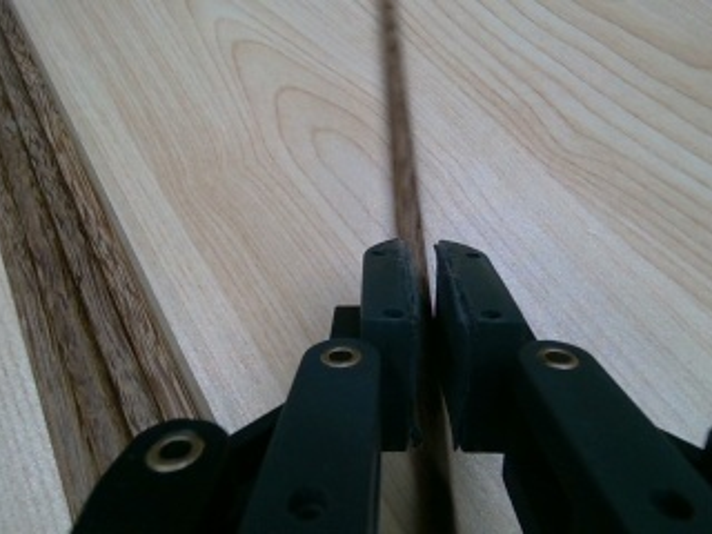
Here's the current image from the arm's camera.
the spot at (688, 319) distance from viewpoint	10.9cm
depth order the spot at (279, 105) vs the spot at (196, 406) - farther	the spot at (279, 105)
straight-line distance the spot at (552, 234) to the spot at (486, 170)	2.6cm
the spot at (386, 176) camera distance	13.4cm
